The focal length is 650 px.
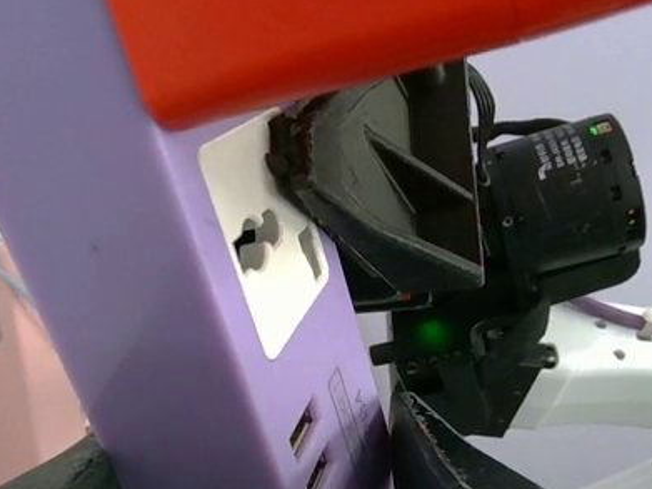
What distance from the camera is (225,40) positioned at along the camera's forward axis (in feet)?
0.242

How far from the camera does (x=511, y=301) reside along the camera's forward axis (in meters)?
0.285

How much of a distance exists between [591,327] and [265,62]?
0.945 feet

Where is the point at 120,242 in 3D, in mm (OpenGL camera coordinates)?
(-27, 0, -86)

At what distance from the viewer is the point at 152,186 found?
3.23 inches

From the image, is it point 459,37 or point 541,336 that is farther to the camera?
point 541,336

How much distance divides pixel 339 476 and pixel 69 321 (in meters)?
0.054

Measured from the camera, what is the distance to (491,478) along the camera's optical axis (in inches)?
3.60

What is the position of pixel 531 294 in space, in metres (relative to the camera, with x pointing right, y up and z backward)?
(0.087, -0.022, -0.277)

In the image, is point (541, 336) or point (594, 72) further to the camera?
point (594, 72)

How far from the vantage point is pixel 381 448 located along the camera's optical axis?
13.6 centimetres

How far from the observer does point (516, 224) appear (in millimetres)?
253

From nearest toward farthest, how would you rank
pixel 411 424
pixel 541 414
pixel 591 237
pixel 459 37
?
pixel 459 37, pixel 411 424, pixel 591 237, pixel 541 414

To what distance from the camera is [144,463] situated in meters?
0.100

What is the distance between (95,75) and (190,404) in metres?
0.047

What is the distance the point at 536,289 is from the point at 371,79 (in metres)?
0.223

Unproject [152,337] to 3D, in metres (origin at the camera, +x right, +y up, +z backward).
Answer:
(-0.025, -0.013, -0.091)

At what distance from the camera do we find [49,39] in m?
0.078

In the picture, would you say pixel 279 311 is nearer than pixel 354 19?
No

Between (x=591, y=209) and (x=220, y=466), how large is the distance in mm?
194

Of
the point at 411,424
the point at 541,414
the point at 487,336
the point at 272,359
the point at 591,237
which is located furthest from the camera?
the point at 541,414

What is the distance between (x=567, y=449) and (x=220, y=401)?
0.782m

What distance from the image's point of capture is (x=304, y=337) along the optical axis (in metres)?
0.109
